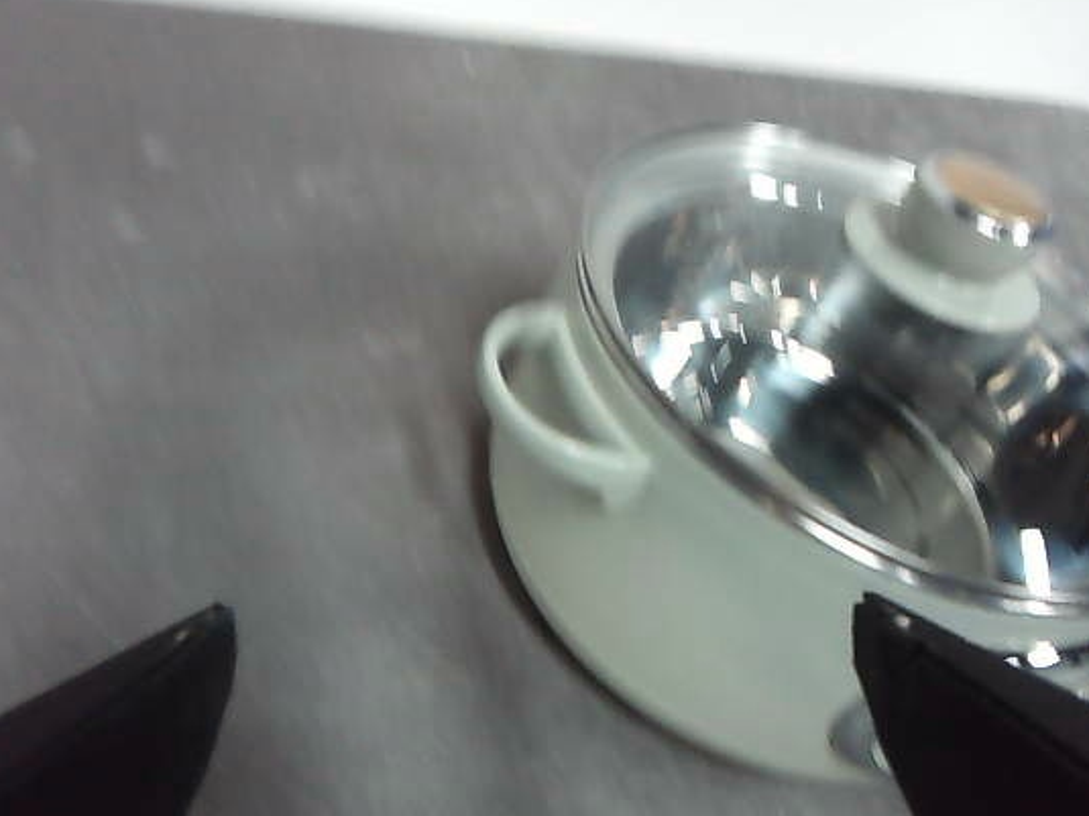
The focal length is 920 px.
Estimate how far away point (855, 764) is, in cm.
29.9
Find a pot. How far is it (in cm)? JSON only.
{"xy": [813, 379], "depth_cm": 42.5}
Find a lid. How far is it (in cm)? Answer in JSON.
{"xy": [971, 440], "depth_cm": 40.8}
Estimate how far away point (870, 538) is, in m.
0.252
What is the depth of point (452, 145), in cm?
60.3
